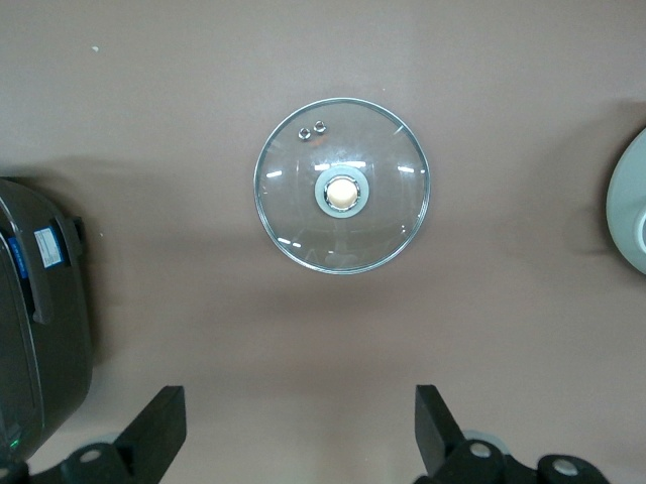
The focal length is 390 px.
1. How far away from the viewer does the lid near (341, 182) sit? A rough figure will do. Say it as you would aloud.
five hundred nineteen millimetres
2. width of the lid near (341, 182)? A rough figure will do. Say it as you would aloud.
two hundred forty millimetres
